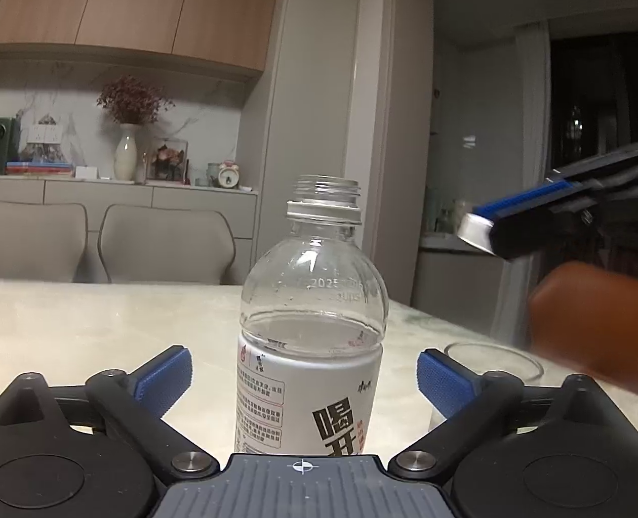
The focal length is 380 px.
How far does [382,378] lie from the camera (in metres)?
0.384

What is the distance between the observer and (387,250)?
1537 millimetres

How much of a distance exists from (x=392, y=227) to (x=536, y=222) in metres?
1.431

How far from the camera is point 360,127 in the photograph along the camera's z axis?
156.0 centimetres

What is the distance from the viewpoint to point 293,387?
0.124 meters

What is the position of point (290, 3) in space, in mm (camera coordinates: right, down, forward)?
(-116, -1137, 1406)

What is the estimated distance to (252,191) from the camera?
1536 millimetres

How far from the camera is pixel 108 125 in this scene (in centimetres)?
143.3

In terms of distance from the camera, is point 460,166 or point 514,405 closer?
point 514,405

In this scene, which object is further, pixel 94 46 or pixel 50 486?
pixel 94 46

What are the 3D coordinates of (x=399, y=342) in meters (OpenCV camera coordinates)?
(0.110, 0.114, 0.502)

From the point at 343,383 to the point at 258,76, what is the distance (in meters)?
1.704

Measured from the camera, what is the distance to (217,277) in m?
1.249

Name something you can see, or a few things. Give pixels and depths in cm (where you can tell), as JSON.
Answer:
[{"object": "cap", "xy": [476, 230], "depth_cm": 14.3}, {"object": "glass", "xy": [493, 364]}, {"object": "marble table", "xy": [25, 335], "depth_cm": 33.1}, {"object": "orange chair", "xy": [607, 319], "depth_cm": 70.9}, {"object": "clear water bottle", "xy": [311, 335]}]

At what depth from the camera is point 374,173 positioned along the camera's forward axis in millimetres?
1489

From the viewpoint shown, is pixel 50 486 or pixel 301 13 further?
pixel 301 13

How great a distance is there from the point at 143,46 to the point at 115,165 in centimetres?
50.6

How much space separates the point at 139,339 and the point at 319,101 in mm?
1417
